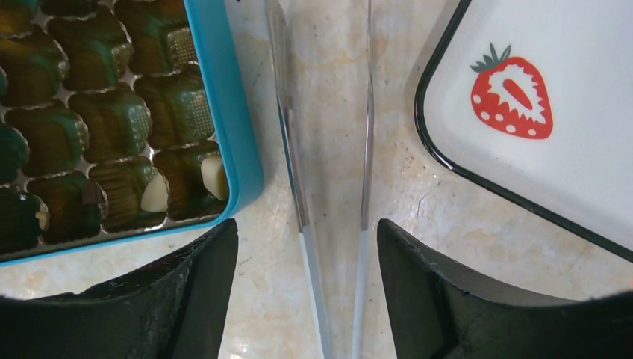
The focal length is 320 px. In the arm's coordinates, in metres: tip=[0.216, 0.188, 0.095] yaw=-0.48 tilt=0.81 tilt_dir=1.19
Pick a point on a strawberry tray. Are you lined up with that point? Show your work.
Strawberry tray: at (524, 108)
Spot straight below the gripper: (321, 202)
Offset right in the picture ~ 0.134 m
Offset up in the picture ~ 0.066 m
Picture right, in the arm's axes = (cos(yaw), sin(yaw)) = (cos(-0.48), sin(-0.48)) = (0.887, -0.462)
Picture up, in the arm's axes = (-sin(yaw), cos(yaw)) = (0.462, 0.887)
Move = offset right * picture right + offset up * picture up = 0.134 * (0.887, -0.462) + 0.066 * (0.462, 0.887) = (0.149, -0.003) m
Goal = tip + move = (0.216, 0.188) + (0.149, -0.003) = (0.365, 0.185) m
Length of the move = sqrt(0.149**2 + (-0.003)**2) = 0.149 m
Lined up (within 0.02 m)? 0.149 >= 0.02, so no
